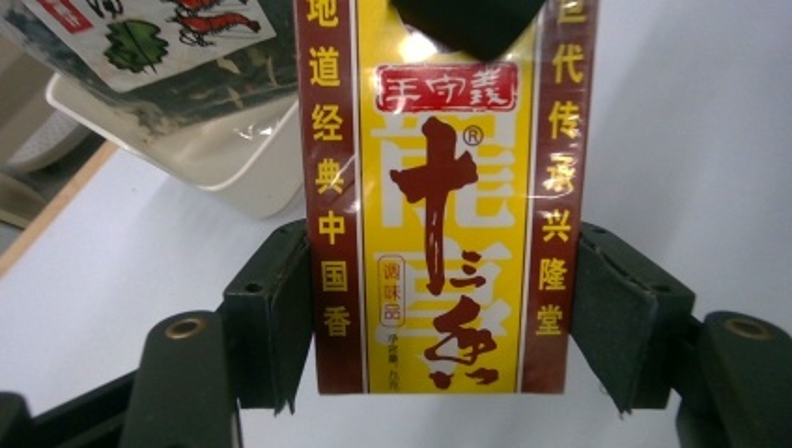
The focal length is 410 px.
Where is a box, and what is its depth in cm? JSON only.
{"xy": [443, 133], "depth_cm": 7.7}
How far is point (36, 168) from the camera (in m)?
1.44
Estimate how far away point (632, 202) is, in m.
0.19
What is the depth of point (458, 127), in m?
0.08
